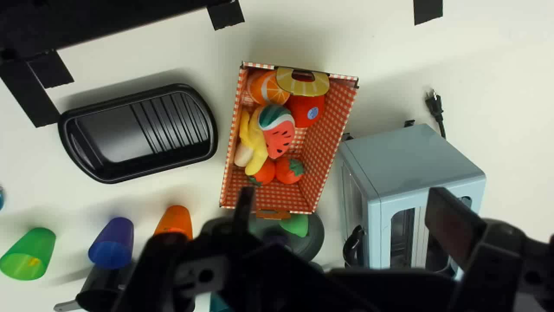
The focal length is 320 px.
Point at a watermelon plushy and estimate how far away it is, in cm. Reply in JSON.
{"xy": [275, 120], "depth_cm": 43.9}
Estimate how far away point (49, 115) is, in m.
0.536
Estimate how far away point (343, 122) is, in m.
0.506
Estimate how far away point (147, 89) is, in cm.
53.5
